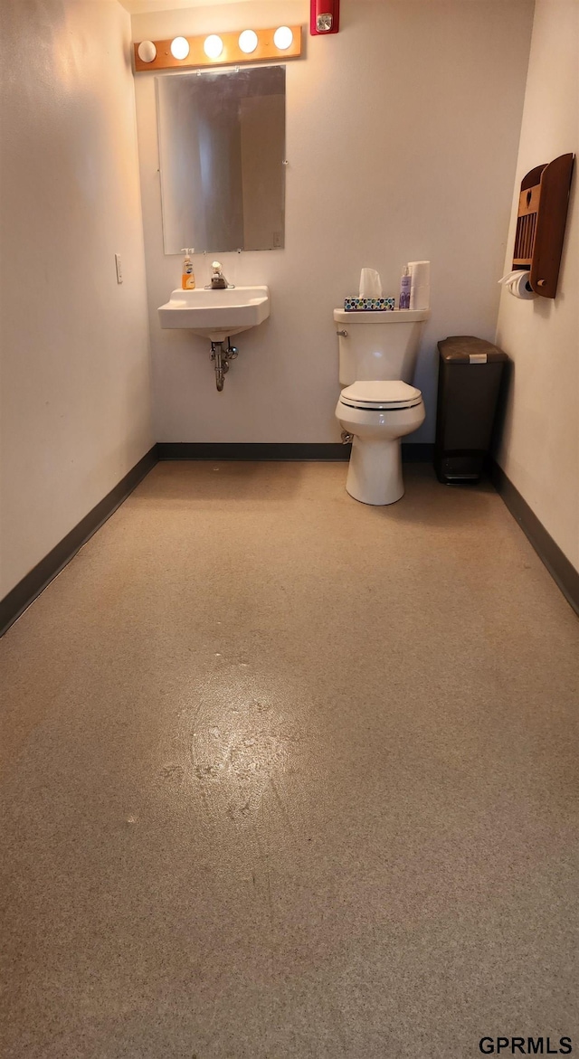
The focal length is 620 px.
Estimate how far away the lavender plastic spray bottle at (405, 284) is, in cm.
292.2
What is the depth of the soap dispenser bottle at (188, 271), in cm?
307.2
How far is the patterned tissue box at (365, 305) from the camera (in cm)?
289.1
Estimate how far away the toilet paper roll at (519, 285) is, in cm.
242.2
